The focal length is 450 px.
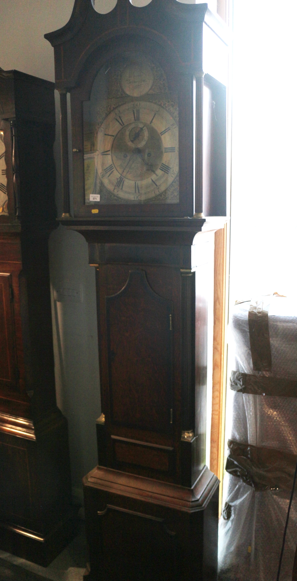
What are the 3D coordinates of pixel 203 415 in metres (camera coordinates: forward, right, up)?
(1.55, 0.19, -0.43)

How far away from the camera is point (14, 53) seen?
77.6 inches

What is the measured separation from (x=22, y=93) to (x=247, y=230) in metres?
0.99

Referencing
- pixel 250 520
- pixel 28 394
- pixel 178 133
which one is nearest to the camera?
pixel 178 133

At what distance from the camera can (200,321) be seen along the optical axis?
4.75 ft

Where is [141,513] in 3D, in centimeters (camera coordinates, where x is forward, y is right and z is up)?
(150, -2, -75)

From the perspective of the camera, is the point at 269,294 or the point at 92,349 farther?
the point at 92,349

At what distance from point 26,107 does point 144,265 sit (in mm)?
812

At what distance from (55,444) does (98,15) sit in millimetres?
1645

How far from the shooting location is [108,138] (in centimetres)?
138

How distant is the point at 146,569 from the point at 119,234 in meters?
1.14

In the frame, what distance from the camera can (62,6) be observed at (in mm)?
1812

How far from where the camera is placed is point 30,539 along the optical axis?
1910 millimetres

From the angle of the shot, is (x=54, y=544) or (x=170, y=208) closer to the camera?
(x=170, y=208)

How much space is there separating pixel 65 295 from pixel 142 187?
2.73 feet

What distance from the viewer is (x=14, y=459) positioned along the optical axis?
1906 mm

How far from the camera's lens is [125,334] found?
149 centimetres

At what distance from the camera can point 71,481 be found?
2.16 m

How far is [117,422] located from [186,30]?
1235 millimetres

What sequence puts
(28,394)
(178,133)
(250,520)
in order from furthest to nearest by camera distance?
(28,394)
(250,520)
(178,133)

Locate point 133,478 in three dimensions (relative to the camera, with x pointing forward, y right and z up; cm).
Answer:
(156, -5, -65)

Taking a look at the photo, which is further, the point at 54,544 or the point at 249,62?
the point at 54,544

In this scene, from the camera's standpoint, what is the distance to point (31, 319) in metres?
1.86
